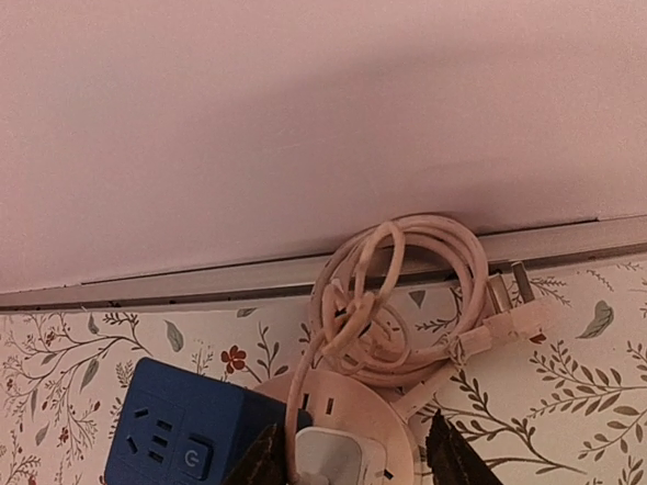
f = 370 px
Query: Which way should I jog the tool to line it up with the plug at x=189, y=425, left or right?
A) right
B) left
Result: B
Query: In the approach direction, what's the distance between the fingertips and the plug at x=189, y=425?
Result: 13 millimetres
